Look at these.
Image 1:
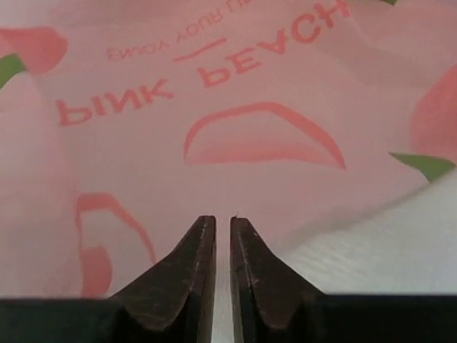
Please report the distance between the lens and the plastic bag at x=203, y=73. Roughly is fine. 25 cm.
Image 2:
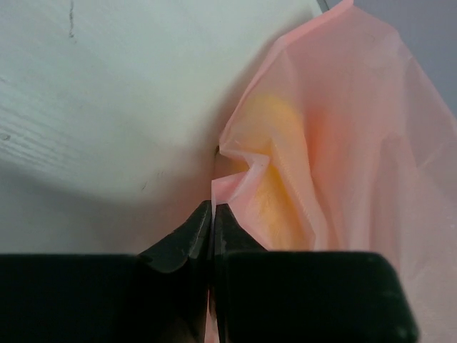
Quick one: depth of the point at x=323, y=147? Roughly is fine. 27 cm.
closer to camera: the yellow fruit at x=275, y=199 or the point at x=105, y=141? The point at x=105, y=141.
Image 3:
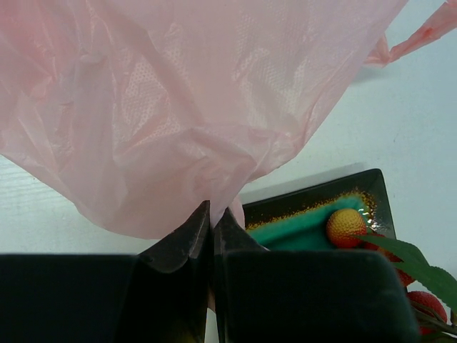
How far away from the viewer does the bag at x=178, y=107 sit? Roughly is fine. 22 cm.
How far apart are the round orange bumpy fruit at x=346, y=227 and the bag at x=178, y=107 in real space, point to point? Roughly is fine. 20 cm.
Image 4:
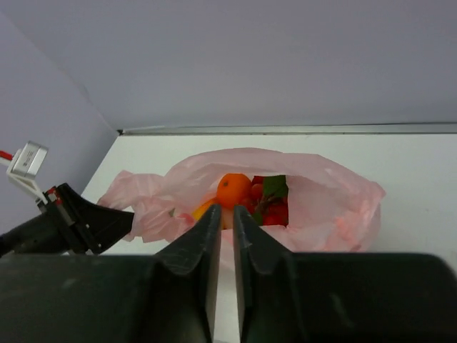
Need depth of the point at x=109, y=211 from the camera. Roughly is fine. 37 cm.
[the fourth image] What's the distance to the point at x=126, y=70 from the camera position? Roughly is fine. 70 cm.
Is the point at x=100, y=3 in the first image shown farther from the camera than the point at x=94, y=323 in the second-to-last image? Yes.
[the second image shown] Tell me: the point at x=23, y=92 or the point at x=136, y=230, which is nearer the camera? The point at x=23, y=92.
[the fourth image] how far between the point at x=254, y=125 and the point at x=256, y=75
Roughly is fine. 16 cm.
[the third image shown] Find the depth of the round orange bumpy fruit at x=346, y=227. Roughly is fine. 27 cm.
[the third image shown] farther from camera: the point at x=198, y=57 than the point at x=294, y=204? No.
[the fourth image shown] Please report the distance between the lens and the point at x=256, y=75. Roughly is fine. 58 cm.
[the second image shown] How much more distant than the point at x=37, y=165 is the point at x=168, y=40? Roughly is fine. 5 cm.
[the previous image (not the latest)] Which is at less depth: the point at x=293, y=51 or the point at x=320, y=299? The point at x=320, y=299.
